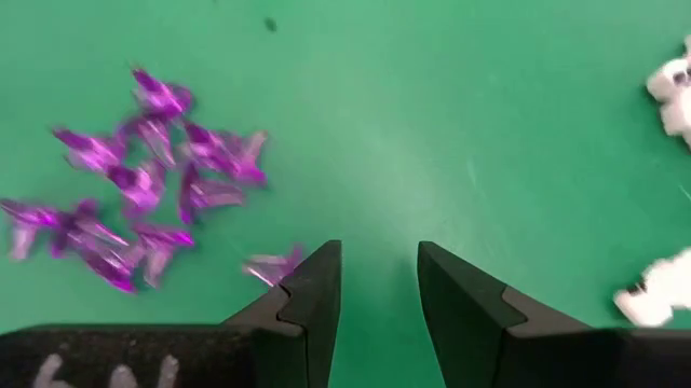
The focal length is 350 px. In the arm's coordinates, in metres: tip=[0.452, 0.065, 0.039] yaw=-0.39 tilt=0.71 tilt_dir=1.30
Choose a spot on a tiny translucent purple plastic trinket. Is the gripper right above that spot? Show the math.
Tiny translucent purple plastic trinket: pixel (270, 267)
Spot straight below the gripper: (381, 264)
Offset right in the picture ≈ -0.040 m
Offset up in the picture ≈ -0.001 m
Picture right, in the arm's axes = (cos(yaw), sin(yaw)) = (cos(-0.39), sin(-0.39)) = (0.925, -0.380)
Picture up, in the arm's axes = (-sin(yaw), cos(yaw)) = (0.380, 0.925)
Move = offset right * picture right + offset up * picture up = -0.040 * (0.925, -0.380) + (-0.001) * (0.380, 0.925) = (-0.037, 0.014) m
New position = tip + move = (0.452, 0.065) + (-0.037, 0.014) = (0.415, 0.079) m
Length of the move = sqrt((-0.037)^2 + 0.014^2) = 0.040 m
Lined up (within 0.02 m)? 0.040 >= 0.02, so no
